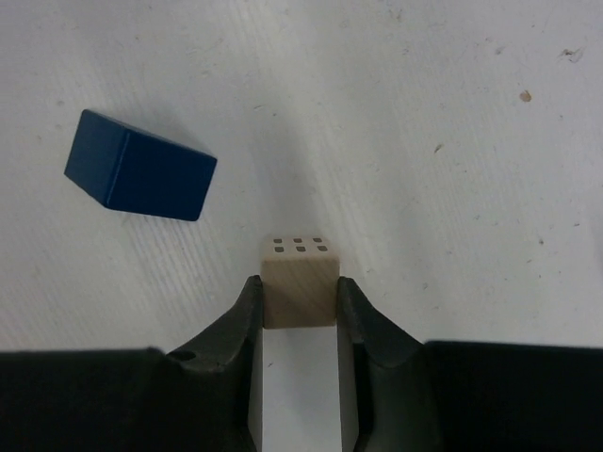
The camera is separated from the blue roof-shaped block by 5in.
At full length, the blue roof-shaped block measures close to 2in.
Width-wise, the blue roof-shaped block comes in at 1in.
